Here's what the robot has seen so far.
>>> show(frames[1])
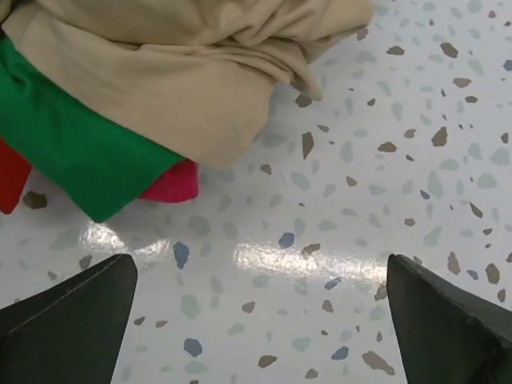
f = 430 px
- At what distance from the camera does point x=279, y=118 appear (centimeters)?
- 39.8 centimetres
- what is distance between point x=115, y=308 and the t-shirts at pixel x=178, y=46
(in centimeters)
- 16.8 centimetres
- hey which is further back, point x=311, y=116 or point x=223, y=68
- point x=311, y=116
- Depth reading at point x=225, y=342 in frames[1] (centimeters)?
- 34.5 centimetres
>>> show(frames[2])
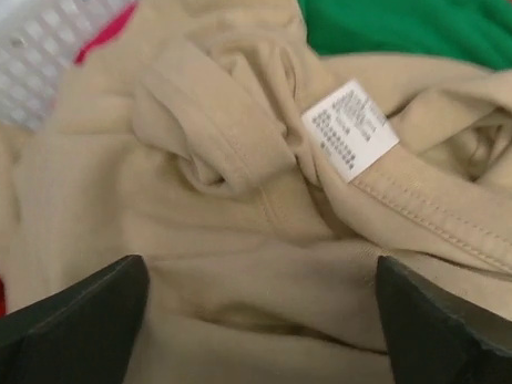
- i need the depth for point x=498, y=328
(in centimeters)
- 8.2 centimetres
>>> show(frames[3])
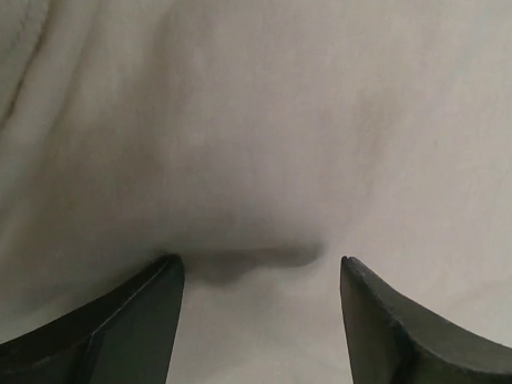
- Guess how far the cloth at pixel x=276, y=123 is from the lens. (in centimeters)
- 14.7 centimetres
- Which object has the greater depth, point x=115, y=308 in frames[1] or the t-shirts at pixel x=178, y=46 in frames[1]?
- the t-shirts at pixel x=178, y=46 in frames[1]
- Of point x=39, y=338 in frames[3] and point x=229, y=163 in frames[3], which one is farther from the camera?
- point x=229, y=163 in frames[3]
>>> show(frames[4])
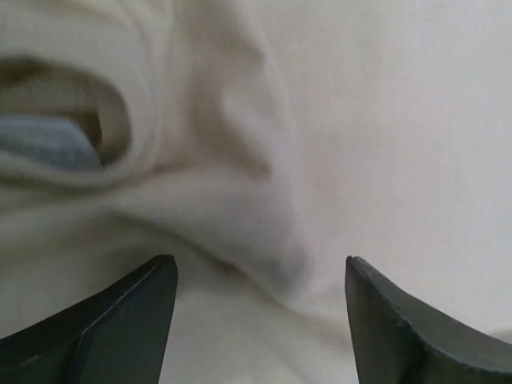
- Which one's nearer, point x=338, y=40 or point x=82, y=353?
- point x=82, y=353
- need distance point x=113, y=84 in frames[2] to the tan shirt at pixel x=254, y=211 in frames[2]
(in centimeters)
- 8.2 centimetres
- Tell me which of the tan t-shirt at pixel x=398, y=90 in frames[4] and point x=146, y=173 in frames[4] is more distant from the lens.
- the tan t-shirt at pixel x=398, y=90 in frames[4]
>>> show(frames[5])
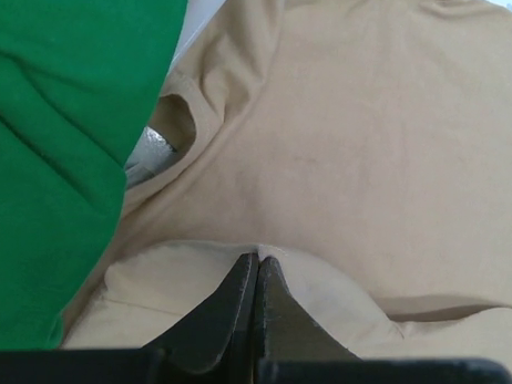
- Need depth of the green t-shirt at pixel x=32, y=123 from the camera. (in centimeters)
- 15.4 centimetres
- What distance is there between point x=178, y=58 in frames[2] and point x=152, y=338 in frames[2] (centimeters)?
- 9.8 centimetres
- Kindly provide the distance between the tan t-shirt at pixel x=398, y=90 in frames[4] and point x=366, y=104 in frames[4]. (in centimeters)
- 1.7 centimetres
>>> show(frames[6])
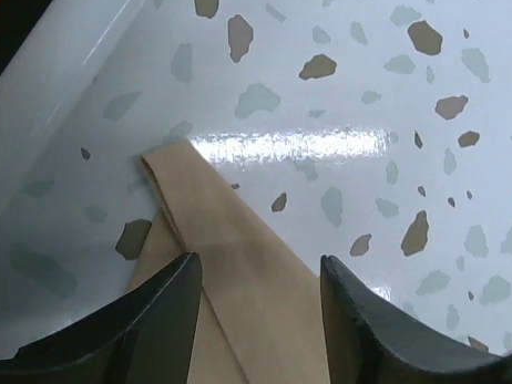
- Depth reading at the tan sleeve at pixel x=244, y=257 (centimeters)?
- 20.0 centimetres
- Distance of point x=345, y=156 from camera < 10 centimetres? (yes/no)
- no
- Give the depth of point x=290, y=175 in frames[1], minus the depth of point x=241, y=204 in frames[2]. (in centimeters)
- 21.8 centimetres
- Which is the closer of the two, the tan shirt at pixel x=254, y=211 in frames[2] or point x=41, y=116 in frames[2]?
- the tan shirt at pixel x=254, y=211 in frames[2]
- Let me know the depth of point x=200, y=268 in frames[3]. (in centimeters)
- 15.6 centimetres
